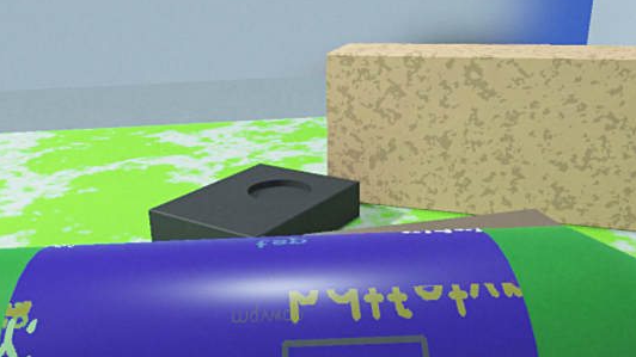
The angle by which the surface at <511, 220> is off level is 0 degrees.
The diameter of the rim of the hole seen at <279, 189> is 26 millimeters.
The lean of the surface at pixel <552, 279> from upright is 70 degrees.
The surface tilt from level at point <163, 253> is 2 degrees.
